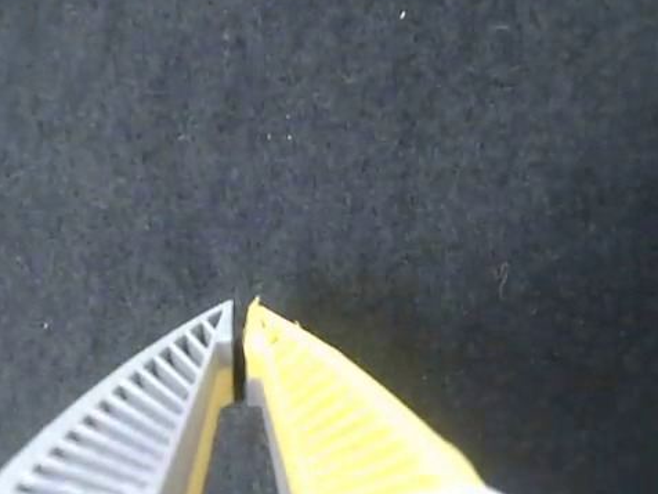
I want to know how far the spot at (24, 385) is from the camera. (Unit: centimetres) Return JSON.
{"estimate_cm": 14.8}
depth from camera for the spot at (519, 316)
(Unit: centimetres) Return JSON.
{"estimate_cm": 14.1}
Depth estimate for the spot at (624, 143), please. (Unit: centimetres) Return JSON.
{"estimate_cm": 14.3}
